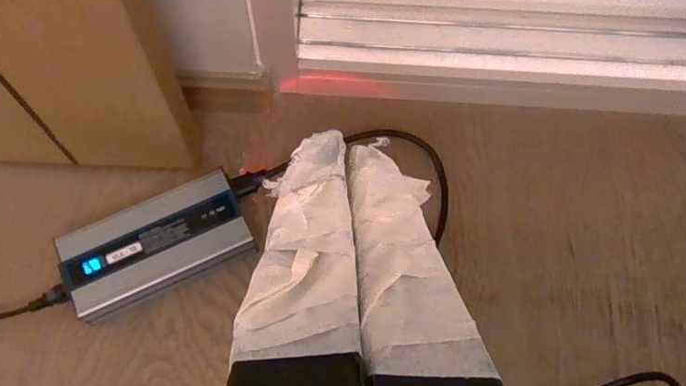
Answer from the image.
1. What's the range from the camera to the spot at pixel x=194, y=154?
30.6 inches.
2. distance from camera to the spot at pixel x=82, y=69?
22.2 inches.
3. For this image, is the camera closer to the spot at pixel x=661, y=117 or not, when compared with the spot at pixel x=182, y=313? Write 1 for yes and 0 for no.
0
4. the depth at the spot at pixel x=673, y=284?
30.6 inches.
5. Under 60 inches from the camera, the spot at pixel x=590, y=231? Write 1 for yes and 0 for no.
1
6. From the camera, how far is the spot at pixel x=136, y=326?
28.7 inches.
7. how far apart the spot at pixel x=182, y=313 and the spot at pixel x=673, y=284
23.8 inches.
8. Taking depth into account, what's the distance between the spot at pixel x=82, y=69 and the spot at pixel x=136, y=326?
13.1 inches.
